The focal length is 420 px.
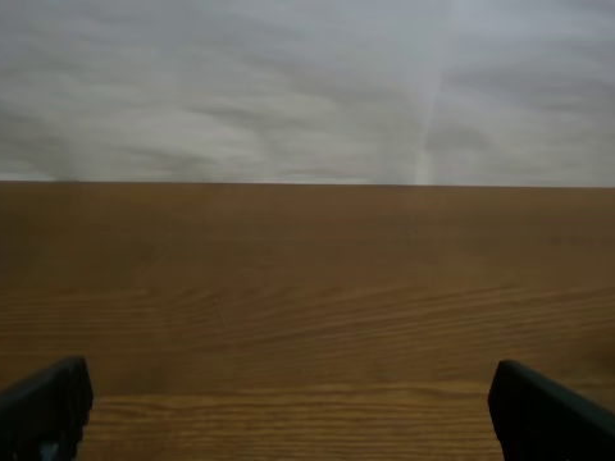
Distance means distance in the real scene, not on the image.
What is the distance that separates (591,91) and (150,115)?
0.640 metres

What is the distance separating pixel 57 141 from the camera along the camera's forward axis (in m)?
0.568

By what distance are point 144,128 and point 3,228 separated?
0.219m

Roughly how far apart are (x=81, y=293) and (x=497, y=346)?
1.256ft

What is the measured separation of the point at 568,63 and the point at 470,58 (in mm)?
144

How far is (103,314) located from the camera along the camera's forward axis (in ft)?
1.188

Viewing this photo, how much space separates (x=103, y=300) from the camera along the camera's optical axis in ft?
1.238

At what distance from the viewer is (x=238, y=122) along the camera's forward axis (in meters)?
0.590

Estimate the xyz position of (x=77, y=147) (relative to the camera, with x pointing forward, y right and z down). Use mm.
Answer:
(577, -331, -119)

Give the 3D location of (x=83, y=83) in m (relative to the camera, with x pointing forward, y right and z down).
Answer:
(0.536, -0.298, -0.196)

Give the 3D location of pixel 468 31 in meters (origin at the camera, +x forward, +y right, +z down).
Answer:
(0.564, 0.215, -0.267)

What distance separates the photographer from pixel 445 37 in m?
0.565

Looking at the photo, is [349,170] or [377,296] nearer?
[377,296]

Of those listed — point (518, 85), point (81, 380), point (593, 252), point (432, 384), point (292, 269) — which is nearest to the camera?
point (81, 380)

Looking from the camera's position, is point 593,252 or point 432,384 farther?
point 593,252

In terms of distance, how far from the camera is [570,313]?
1.356ft

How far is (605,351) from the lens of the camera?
370 mm

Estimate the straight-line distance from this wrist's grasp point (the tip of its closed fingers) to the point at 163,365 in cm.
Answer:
25.7

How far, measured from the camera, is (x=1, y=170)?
579mm

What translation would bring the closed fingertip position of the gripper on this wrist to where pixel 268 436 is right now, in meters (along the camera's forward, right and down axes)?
(0.178, -0.022, 0.101)

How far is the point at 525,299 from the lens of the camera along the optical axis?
16.89 inches

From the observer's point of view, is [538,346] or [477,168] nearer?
[538,346]

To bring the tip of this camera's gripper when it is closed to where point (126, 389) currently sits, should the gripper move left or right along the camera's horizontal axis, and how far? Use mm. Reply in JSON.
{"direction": "left", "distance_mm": 128}

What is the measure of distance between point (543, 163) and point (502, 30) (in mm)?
228

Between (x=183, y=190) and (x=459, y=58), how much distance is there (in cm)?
42.9

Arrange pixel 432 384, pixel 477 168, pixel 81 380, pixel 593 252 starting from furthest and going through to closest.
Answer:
pixel 477 168 > pixel 593 252 > pixel 432 384 > pixel 81 380

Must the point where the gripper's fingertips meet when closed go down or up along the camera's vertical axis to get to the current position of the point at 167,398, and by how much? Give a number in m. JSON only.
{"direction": "down", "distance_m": 0.085}
